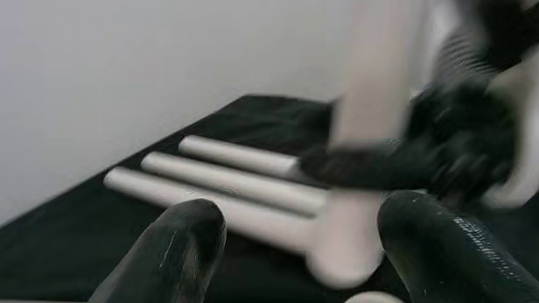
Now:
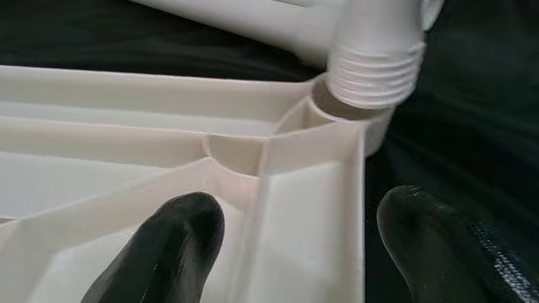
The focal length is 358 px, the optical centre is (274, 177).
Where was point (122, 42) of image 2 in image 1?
hidden
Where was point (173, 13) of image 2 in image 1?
hidden
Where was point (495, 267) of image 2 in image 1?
on the gripper
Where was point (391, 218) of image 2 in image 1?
on the gripper
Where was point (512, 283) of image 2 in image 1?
on the gripper
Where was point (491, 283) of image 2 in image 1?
on the gripper
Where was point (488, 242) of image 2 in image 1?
on the gripper
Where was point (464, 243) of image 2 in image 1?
on the gripper
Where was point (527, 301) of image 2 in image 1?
on the gripper
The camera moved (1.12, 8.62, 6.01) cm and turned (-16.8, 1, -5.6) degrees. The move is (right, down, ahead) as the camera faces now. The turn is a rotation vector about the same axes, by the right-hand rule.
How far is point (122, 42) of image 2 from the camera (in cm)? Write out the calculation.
Match in image 1: hidden, so can't triangulate
Estimated depth ≈ 30.6 cm
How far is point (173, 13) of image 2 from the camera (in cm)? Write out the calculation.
Match in image 1: hidden, so can't triangulate
Estimated depth ≈ 32.4 cm
